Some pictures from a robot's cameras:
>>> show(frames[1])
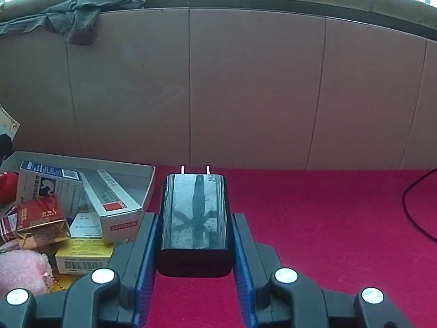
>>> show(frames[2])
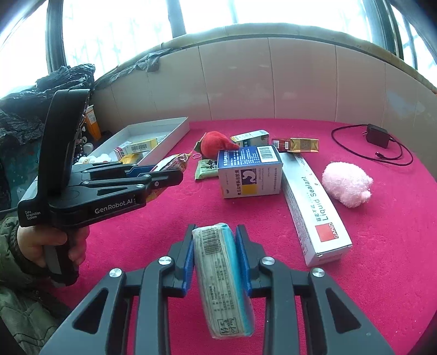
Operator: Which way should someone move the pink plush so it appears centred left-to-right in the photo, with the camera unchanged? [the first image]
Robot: right
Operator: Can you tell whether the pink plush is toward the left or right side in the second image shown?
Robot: right
